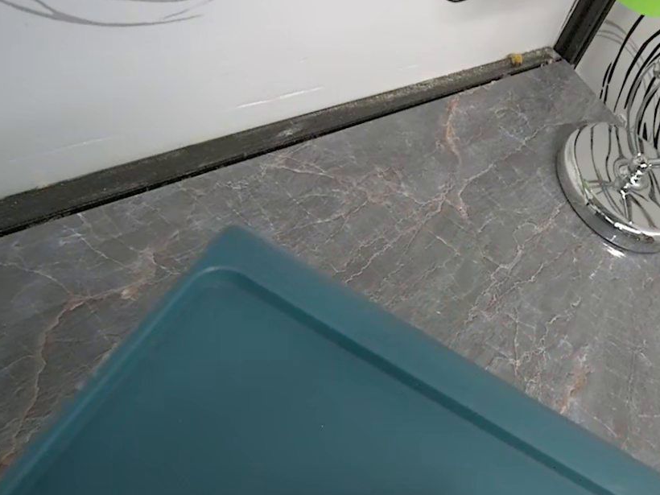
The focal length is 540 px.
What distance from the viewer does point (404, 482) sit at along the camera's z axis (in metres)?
0.11

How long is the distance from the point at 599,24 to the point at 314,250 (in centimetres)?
47.7

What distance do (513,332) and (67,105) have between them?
1.053 ft

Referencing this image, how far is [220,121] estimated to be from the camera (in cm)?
46.3

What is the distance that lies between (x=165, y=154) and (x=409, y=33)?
22.7 centimetres

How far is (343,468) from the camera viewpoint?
11.4 cm

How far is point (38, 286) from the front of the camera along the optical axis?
0.36 metres

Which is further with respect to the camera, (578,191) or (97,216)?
(578,191)

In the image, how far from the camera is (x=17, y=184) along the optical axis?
0.42 metres

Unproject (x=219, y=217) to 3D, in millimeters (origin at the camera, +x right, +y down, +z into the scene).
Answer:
(-68, -18, 408)

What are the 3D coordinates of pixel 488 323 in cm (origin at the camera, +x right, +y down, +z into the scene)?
(11.9, 5.4, 39.3)

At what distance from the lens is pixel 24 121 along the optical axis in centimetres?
39.2

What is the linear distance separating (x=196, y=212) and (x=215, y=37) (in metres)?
0.11

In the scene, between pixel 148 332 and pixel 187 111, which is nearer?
pixel 148 332

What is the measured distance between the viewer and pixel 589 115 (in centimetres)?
55.9

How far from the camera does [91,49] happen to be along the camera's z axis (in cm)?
37.9

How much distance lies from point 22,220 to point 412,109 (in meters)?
0.29

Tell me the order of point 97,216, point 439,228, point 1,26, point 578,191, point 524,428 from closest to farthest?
point 524,428 < point 1,26 < point 97,216 < point 439,228 < point 578,191

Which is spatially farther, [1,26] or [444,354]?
[1,26]

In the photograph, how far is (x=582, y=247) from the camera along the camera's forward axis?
0.45 metres

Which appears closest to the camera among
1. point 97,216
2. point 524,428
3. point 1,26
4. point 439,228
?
point 524,428

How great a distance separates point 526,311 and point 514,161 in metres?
0.16

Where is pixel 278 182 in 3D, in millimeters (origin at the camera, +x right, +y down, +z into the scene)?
(-32, -44, 432)
